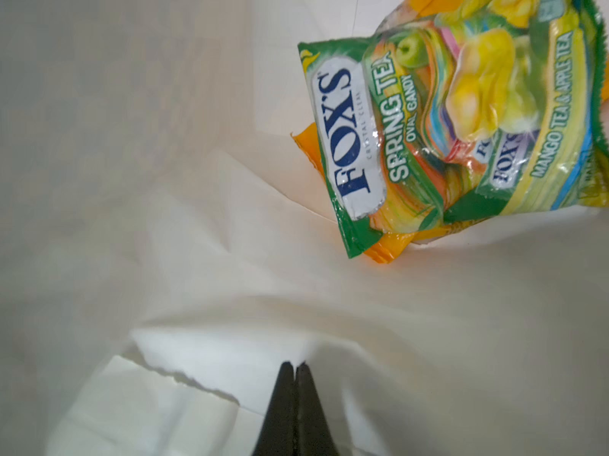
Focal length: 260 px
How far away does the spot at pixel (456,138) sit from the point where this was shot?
115 millimetres
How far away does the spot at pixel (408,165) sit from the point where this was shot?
123 millimetres
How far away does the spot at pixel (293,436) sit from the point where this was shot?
61 millimetres
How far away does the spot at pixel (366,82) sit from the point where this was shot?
117 millimetres
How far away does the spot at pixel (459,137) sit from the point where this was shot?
114 millimetres
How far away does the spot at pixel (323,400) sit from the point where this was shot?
136 millimetres
